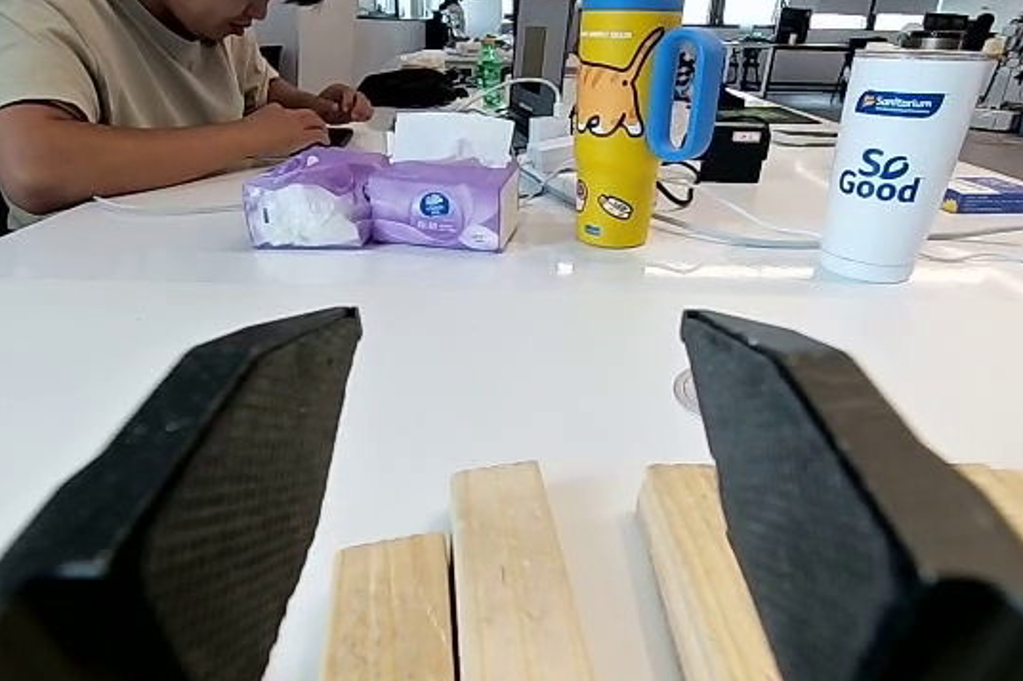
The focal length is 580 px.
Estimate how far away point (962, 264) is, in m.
0.496
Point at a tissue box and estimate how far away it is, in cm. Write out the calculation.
Position in the image: (432, 205)
Opposite edges: (442, 163), (442, 247)
Size in pixels = 247 - 163 = 84 px
True size ≈ 7.3 cm
Depth = focal length · true size / size in pixels = 580 · 7.3 / 84 = 50.4 cm
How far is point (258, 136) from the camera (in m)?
0.723
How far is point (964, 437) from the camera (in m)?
0.279
